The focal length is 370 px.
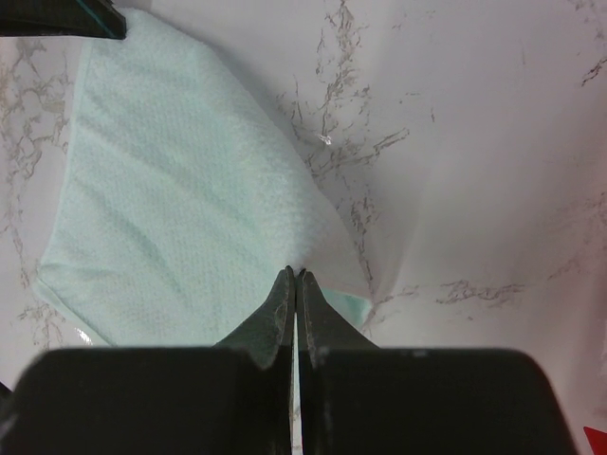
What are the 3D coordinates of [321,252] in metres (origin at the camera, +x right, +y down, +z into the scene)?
(0.008, 0.011, 0.163)

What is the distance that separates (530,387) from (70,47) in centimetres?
32.6

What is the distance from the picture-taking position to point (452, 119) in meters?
0.173

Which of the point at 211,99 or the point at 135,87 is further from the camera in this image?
the point at 135,87

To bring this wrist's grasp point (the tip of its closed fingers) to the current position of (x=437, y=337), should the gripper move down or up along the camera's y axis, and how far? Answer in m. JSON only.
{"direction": "down", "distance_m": 0.037}

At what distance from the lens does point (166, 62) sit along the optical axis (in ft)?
0.740

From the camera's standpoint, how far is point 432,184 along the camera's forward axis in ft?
0.596

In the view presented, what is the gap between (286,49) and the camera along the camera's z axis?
0.198 meters

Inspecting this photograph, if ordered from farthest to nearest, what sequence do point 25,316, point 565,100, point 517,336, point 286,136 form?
point 25,316, point 286,136, point 517,336, point 565,100

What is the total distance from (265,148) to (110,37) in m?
0.127

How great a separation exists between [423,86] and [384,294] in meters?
0.107

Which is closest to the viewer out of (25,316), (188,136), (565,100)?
(565,100)

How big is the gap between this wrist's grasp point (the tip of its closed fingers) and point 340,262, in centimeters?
3.6

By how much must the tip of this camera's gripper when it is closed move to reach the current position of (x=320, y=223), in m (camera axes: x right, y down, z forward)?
(0.010, -0.023, 0.020)

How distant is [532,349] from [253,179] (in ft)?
0.520

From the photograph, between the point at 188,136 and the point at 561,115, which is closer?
the point at 561,115

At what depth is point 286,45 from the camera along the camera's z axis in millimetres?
198

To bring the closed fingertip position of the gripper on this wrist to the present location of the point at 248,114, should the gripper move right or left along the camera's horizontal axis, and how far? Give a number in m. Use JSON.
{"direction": "left", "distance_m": 0.027}

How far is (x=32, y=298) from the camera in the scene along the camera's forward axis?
33.4 cm

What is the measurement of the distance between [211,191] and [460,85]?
0.149 metres

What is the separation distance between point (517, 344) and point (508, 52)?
136 millimetres

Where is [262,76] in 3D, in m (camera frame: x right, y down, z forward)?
(-0.022, -0.085, 0.207)

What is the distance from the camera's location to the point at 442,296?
7.45 inches

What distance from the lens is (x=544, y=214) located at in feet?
0.541

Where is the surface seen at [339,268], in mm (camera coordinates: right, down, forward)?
(18, 19, 178)

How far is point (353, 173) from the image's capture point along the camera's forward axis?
19.6cm
